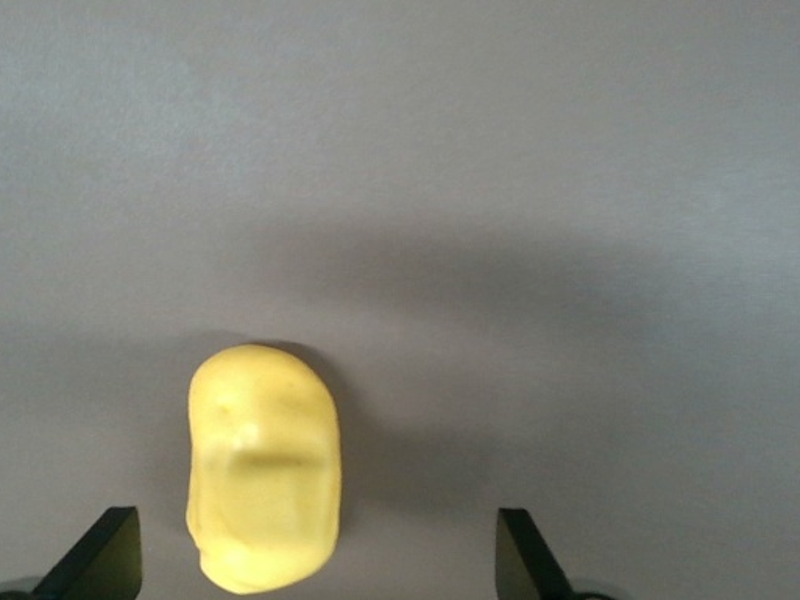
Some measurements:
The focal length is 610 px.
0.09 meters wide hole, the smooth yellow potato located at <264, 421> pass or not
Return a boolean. true
